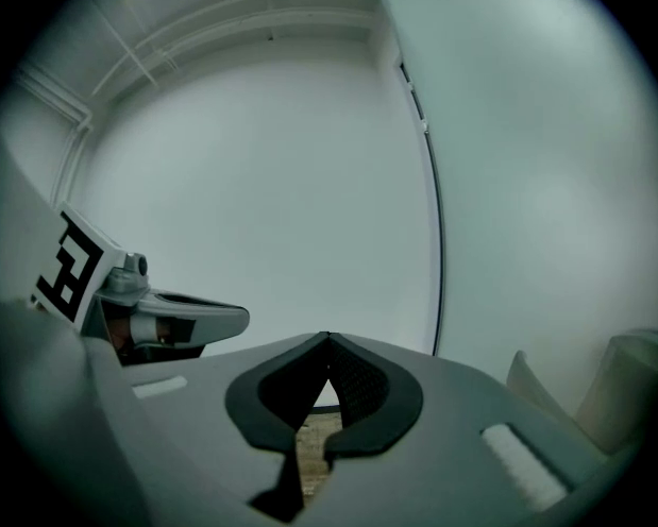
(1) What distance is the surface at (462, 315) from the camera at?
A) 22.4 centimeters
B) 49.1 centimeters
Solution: B
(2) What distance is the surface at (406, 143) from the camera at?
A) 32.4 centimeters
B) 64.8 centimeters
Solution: B
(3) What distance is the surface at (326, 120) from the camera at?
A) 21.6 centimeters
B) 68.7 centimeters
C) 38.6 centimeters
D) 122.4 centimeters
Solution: B
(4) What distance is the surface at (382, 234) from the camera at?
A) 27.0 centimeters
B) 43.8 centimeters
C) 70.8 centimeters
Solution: C
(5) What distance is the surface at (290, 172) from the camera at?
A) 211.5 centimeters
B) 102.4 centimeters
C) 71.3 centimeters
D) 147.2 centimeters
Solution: C
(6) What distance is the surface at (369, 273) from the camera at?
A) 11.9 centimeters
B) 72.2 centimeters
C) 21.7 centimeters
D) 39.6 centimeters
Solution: B
